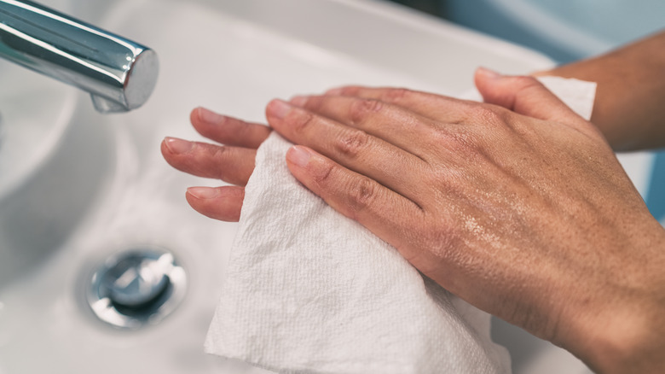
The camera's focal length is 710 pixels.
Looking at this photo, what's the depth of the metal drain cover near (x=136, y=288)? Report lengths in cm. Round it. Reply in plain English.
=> The metal drain cover near (x=136, y=288) appears at a camera distance of 43 centimeters.
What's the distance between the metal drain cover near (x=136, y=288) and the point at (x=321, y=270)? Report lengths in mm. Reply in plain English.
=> Taking depth into account, the metal drain cover near (x=136, y=288) and the point at (x=321, y=270) are 145 millimeters apart.
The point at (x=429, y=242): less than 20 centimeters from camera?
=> No.
